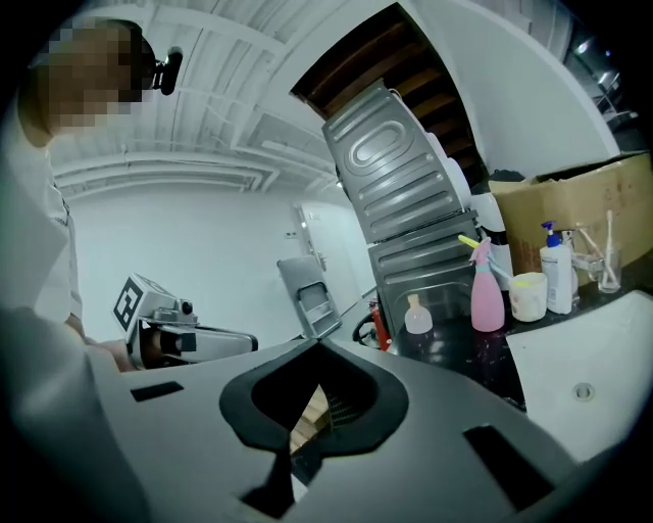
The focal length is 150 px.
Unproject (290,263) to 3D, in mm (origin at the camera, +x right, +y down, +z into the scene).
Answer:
(-442, 4, 1941)

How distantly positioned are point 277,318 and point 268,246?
0.946 meters

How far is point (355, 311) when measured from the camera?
99.69 inches

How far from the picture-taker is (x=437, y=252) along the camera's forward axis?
0.580 m

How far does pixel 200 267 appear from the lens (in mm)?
1415

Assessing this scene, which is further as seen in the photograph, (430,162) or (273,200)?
(273,200)

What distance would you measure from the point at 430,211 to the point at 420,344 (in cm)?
53.0

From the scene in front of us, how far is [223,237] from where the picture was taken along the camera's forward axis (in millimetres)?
1656

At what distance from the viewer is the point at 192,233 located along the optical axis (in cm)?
141.6

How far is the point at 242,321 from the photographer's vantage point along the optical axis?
1.560 meters

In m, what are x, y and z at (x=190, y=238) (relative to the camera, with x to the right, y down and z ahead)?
(-1.496, -0.270, 1.392)

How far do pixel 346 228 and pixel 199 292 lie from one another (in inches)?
111.33

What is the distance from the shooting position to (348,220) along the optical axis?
340.8 centimetres

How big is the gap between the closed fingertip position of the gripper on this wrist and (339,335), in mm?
1956

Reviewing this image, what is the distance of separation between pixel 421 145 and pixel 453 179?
0.666 feet

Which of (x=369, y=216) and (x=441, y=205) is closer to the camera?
(x=441, y=205)

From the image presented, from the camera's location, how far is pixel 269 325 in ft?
5.735

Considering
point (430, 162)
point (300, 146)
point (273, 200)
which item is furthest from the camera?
point (273, 200)

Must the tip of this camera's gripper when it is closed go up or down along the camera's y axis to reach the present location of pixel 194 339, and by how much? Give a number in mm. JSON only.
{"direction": "down", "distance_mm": 28}

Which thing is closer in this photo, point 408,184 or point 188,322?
point 188,322

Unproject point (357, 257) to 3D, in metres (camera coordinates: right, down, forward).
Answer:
(0.700, -0.103, 3.269)

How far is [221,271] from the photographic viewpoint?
1557 millimetres

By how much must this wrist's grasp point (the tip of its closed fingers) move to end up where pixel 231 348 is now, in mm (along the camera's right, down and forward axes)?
(-96, 41, 35)

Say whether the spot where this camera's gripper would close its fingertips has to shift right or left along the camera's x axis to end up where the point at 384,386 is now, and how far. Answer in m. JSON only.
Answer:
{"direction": "right", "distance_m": 0.032}

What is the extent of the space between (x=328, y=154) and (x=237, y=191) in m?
1.389

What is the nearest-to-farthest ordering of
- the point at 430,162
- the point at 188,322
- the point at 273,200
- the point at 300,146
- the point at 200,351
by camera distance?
1. the point at 200,351
2. the point at 188,322
3. the point at 430,162
4. the point at 300,146
5. the point at 273,200

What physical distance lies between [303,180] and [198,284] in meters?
2.233
